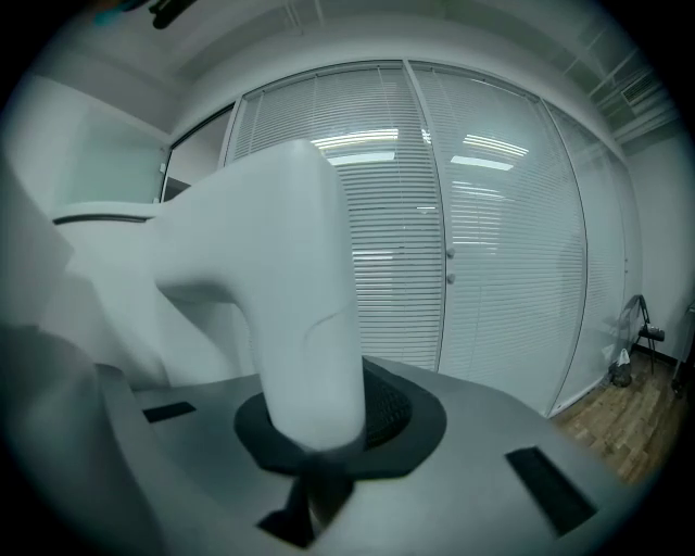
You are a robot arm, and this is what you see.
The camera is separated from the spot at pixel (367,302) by 67.5 centimetres.
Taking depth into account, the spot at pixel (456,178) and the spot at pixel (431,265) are 40.4 centimetres apart.
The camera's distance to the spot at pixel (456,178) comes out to 57.4 centimetres.
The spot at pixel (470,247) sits 58.3 centimetres from the camera.
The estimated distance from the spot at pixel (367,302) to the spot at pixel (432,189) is 55.5 centimetres.
